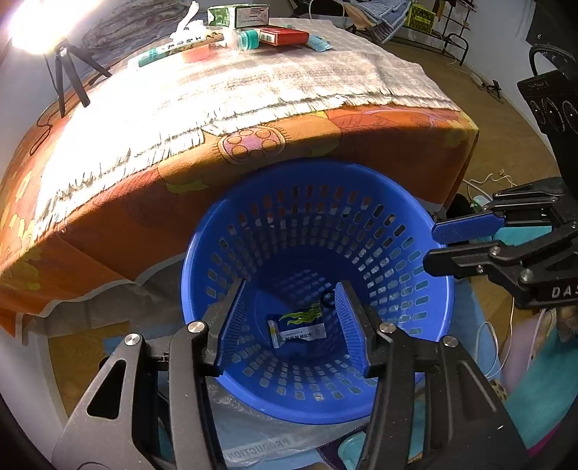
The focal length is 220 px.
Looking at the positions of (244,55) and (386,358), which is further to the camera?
(244,55)

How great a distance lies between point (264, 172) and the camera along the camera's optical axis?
0.686 ft

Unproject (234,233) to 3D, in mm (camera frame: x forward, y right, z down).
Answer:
(241, -62, 5)

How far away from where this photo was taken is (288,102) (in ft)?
0.654

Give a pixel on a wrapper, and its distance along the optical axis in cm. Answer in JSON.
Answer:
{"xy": [298, 331], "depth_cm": 36.3}

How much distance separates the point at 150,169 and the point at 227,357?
16.1 cm

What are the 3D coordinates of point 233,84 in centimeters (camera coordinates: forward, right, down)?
(21.0, -6.4, -16.5)

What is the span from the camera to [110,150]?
166mm

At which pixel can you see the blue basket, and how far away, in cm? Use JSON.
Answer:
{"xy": [408, 231], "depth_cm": 22.6}

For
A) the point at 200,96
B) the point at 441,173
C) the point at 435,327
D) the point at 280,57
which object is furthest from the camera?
the point at 441,173

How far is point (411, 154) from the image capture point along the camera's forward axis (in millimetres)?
252

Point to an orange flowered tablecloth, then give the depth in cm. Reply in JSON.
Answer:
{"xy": [296, 145], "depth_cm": 18.1}

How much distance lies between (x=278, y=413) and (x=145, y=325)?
38.5 cm

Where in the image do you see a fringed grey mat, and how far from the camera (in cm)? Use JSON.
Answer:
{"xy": [253, 83], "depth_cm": 21.2}

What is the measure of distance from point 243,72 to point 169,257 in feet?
0.867

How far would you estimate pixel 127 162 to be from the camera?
15.9 centimetres

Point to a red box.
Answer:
(284, 36)

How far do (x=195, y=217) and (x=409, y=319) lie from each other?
0.863ft

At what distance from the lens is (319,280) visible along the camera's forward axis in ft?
1.390

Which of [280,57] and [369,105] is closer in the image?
[369,105]

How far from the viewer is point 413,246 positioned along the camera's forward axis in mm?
226

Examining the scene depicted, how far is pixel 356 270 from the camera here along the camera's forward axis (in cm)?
37.3
